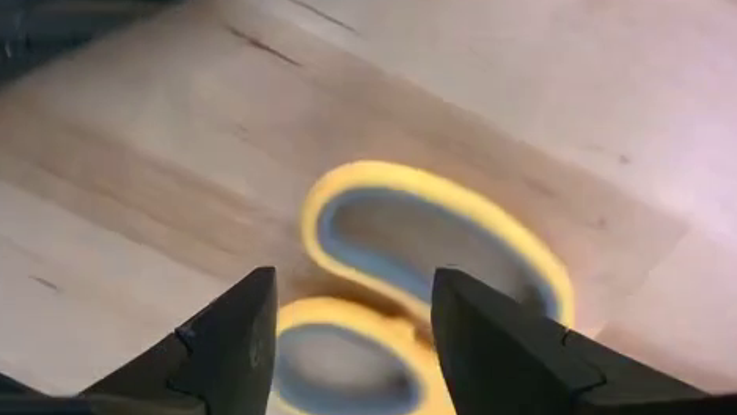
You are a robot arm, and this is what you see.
<question>Could you estimate how far the worktop located at (129,162) is from the camera? Give it in centimetres. Format: JSON</question>
<answer>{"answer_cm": 12.6}</answer>
<question>Please report the distance between the lens and the spot at pixel (118,74). Give it in centimetres. Format: JSON</question>
<answer>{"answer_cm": 11.9}</answer>
<question>what is distance of the spot at pixel (98,178) to the camera
Give it in centimetres. Format: JSON</question>
<answer>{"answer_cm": 12.8}</answer>
<question>please estimate depth for the spot at pixel (566,106)
Give it in centimetres. Format: JSON</question>
<answer>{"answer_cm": 11.7}</answer>
<question>How much distance lies between the spot at pixel (118,74) and the worktop located at (129,162), point to point? Give it in centimetres. Format: JSON</question>
<answer>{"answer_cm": 2.2}</answer>
<question>At what distance from the camera does the spot at pixel (555,299) appear? Give it in centimetres. Format: JSON</question>
<answer>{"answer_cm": 13.0}</answer>
<question>Depth of the spot at pixel (580,208) from the viewer? Give it in centimetres. Format: JSON</question>
<answer>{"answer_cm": 12.5}</answer>
